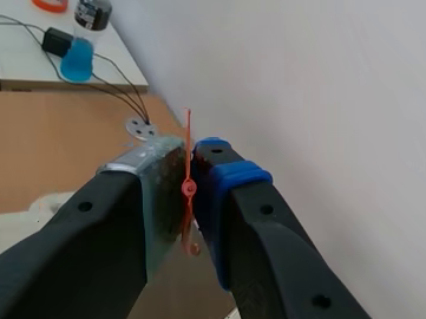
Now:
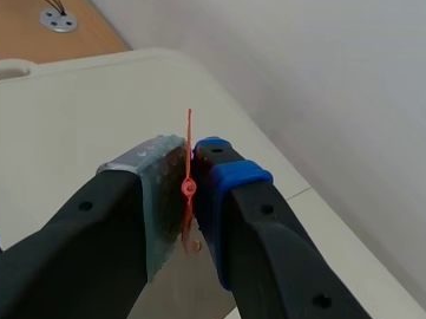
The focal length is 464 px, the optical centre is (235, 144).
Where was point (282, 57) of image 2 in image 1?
[357, 204]
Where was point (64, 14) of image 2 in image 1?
[148, 123]
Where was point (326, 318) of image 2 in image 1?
on the gripper
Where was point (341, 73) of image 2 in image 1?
[416, 232]
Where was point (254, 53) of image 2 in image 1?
[328, 194]
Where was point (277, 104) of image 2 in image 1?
[346, 246]
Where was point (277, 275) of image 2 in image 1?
on the gripper
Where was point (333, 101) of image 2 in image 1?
[404, 255]
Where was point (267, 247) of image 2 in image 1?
on the gripper
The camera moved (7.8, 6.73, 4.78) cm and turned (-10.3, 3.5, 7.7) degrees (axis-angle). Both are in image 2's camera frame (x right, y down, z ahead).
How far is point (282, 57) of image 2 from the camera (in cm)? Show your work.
Match in image 1: (357, 204)
Lens distortion: small
Corrected for the turn = (357, 204) rotated by (10.3, -3.5, -7.7) degrees = (328, 106)
Shift in y = 106 − 57 = 49 px
Pixels from centre = 106 − 144 = -38 px
Depth = (focal length × move down − pixels from centre × move ahead) / shift = (464 × 6.73 − (-38) × 4.78) / 49 = (3122.72 − (-181.64)) / 49 = 3304.36 / 49 = 67.4 cm
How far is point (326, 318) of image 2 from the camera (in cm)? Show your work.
Match in image 1: it moves with the camera, so can't triangulate
Depth by eye ≈ 6.2 cm
